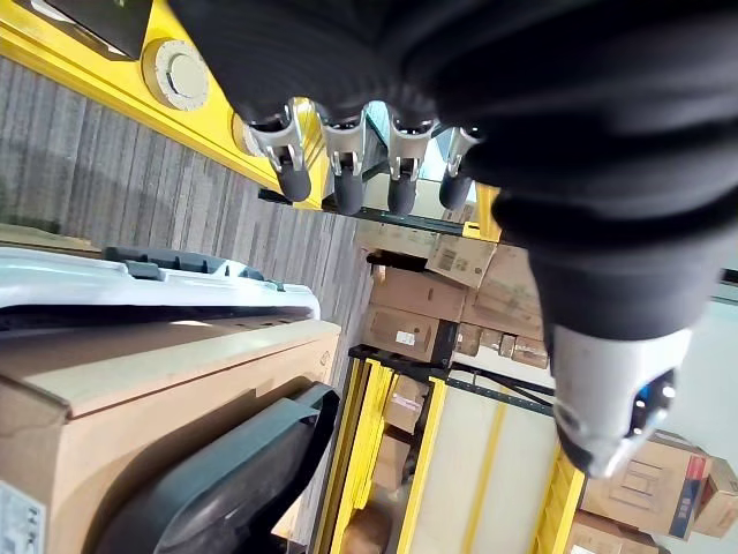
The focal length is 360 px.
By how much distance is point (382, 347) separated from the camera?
1.94 m

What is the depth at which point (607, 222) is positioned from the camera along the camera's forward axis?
0.274ft

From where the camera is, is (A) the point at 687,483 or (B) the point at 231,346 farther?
(A) the point at 687,483

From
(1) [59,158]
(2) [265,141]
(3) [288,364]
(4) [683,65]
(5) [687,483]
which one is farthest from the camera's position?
(5) [687,483]

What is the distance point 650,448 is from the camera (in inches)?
61.98

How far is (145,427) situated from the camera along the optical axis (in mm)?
186

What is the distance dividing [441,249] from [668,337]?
1.36m

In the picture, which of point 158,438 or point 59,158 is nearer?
point 158,438

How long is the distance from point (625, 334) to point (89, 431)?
215mm

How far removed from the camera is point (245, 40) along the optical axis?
0.07 metres

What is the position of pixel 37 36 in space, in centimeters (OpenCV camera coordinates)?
(-31.4, -24.3, 31.8)

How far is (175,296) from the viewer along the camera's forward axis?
27.2cm

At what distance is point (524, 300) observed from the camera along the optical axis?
1.42m

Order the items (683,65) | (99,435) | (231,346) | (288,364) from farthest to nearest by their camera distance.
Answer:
(288,364) → (231,346) → (99,435) → (683,65)

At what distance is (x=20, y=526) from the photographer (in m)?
0.15

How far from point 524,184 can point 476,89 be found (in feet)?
0.07

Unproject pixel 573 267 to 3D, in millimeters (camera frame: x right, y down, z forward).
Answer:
(51, -8, 92)

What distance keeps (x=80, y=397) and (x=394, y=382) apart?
67.75 inches

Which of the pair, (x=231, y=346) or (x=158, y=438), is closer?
(x=158, y=438)

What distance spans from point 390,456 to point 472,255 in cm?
114.4

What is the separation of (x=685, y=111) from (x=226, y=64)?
0.300ft

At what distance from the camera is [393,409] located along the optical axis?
5.914ft

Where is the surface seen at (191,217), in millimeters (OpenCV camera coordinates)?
(-399, -176, 766)
